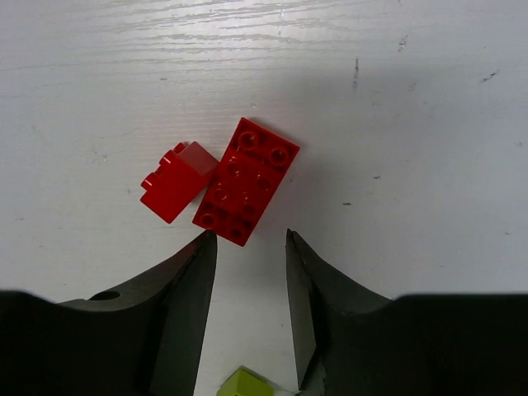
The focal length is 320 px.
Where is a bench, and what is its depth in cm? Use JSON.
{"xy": [412, 100], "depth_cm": 16.1}
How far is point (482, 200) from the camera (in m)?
0.179
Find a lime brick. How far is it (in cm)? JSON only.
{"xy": [243, 381], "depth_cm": 22.9}
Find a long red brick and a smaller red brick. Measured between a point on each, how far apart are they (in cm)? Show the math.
Long red brick: at (247, 182), depth ≈ 16.3 cm
Smaller red brick: at (174, 183), depth ≈ 15.4 cm
Difference across the image ≈ 3.4 cm
Depth difference = 16.3 − 15.4 = 0.9 cm
Total distance = √(difference across the image² + depth difference²) = √(3.4² + 0.9²) = 3.5 cm
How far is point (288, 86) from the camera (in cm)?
16.2
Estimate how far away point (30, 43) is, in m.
0.162
